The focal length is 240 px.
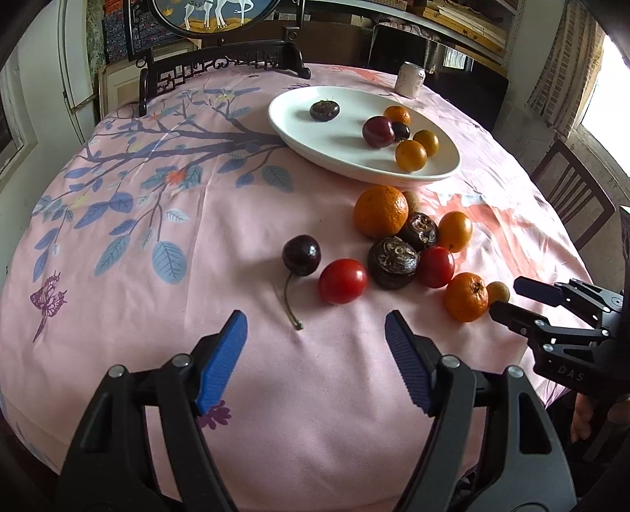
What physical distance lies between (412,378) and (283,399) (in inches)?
3.09

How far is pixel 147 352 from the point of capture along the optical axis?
121 mm

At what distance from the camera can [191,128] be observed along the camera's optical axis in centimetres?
28.2

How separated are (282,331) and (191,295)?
0.07m

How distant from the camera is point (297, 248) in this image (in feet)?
0.51

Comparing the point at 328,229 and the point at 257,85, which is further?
the point at 257,85

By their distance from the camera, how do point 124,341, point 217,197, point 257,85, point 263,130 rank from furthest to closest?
point 257,85 > point 263,130 > point 217,197 > point 124,341

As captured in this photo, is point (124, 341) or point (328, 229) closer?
point (124, 341)

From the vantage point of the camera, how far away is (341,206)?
0.710ft

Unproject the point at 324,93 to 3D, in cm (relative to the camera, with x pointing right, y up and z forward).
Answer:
(1.5, 25.1, 33.1)

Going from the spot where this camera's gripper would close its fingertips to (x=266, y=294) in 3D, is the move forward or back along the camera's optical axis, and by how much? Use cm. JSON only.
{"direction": "forward", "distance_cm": 2.9}

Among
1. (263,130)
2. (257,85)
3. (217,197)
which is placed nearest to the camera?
(217,197)

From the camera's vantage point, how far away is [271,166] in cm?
24.0

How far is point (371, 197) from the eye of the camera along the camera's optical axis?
182 mm

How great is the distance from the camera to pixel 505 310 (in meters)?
0.14

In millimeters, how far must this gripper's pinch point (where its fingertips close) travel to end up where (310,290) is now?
35

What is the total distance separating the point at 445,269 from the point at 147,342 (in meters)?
0.22

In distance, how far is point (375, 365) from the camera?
0.14 m

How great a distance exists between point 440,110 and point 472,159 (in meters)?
0.23

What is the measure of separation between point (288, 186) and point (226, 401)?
186 millimetres

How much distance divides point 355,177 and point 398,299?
0.12 metres

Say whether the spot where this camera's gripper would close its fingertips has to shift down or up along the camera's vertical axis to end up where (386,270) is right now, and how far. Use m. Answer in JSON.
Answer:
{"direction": "up", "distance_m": 0.021}

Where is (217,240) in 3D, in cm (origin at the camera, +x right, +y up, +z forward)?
(-7.7, 0.8, 17.9)

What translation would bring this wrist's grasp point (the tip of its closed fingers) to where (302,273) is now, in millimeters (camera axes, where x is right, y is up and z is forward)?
(-8, 19, 29)

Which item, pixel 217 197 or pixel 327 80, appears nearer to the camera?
pixel 217 197

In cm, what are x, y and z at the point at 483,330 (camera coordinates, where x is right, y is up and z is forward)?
(14.0, -6.7, 15.8)

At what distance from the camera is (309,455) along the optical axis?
3.84 inches
